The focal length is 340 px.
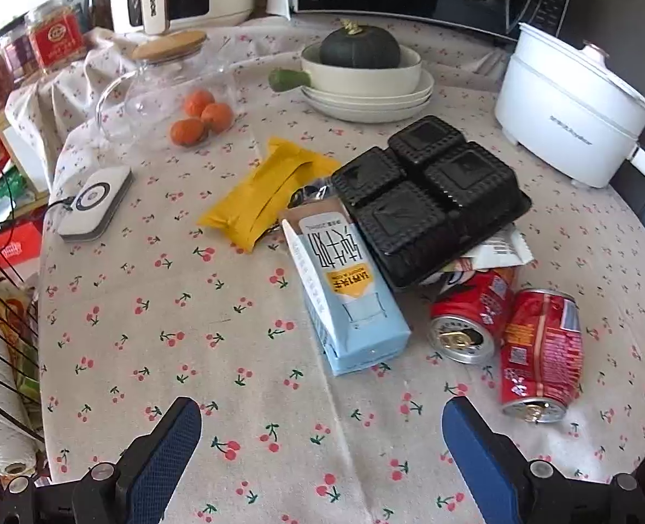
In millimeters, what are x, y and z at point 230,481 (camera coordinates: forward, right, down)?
(162, -56, 128)

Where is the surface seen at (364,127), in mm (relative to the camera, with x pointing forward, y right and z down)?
(390, 51, -168)

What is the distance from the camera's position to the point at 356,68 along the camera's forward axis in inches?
14.09

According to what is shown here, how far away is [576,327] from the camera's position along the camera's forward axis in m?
0.18

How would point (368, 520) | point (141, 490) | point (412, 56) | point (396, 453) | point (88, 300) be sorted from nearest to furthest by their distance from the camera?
point (141, 490) → point (368, 520) → point (396, 453) → point (88, 300) → point (412, 56)

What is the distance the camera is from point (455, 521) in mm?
147

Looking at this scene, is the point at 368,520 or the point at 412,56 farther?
the point at 412,56

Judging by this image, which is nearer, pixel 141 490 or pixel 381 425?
pixel 141 490

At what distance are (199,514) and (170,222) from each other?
0.789ft

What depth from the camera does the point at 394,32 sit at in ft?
1.41

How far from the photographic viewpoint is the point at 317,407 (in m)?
0.19

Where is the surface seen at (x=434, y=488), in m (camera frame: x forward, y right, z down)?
(0.162, 0.070, 0.136)

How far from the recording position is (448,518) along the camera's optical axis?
149 millimetres

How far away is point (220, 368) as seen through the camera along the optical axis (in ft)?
0.68

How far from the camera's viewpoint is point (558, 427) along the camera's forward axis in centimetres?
17.7

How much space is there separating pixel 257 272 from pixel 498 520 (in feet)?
0.74

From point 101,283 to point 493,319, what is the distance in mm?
300

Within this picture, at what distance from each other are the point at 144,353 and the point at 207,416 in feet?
0.22

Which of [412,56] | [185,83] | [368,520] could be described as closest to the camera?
[368,520]

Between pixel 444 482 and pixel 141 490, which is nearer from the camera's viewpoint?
pixel 141 490

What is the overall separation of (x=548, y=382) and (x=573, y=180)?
14.38 inches

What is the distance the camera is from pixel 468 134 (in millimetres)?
410

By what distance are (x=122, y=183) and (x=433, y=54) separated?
0.50 metres
